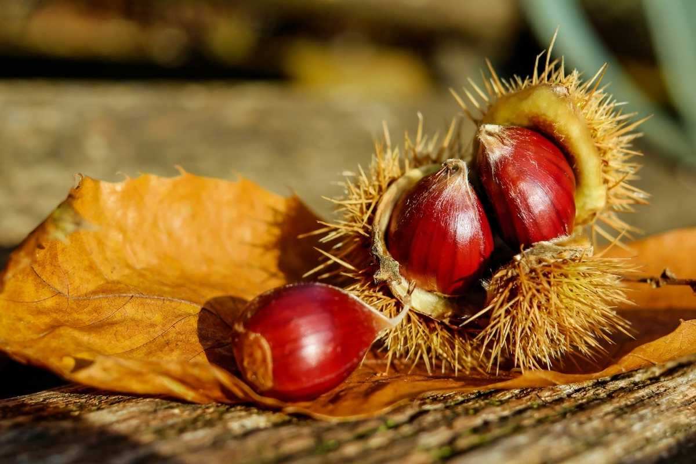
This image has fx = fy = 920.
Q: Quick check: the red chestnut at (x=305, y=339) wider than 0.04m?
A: No.
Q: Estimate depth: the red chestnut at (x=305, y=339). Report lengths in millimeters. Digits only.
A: 179
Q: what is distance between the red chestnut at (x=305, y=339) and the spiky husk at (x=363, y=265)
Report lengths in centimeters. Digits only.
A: 3.8
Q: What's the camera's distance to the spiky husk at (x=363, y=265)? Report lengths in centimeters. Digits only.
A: 21.3
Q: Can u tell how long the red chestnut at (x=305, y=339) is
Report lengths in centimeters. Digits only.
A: 3.4
